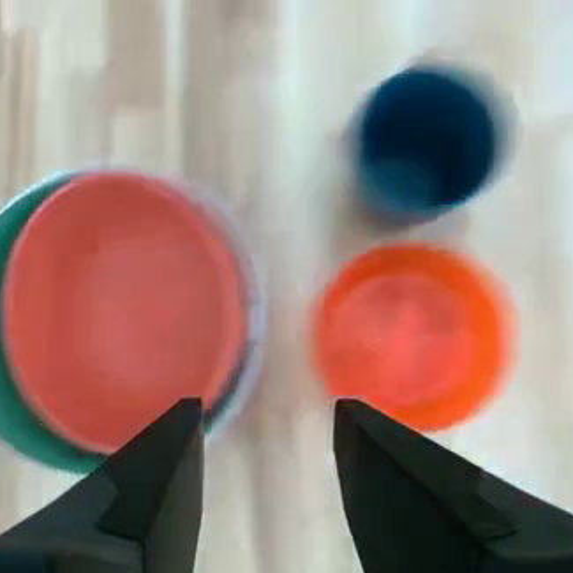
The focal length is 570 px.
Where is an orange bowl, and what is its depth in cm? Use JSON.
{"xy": [413, 309], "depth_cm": 39.6}
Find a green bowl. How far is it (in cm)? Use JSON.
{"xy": [13, 422], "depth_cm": 32.8}
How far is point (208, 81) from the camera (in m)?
0.427
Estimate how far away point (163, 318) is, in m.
0.343
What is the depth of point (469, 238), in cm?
39.5
